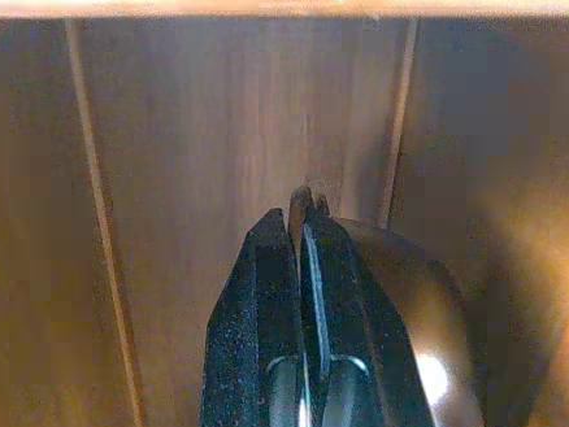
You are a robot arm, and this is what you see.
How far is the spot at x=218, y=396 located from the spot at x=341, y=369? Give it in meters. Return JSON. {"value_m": 0.017}
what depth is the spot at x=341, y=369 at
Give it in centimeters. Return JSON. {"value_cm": 7.2}
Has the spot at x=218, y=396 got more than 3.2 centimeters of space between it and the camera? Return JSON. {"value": true}
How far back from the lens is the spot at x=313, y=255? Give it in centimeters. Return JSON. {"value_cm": 8.9}
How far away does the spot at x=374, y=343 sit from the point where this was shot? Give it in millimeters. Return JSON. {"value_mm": 74}
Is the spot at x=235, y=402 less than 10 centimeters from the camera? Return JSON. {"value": true}
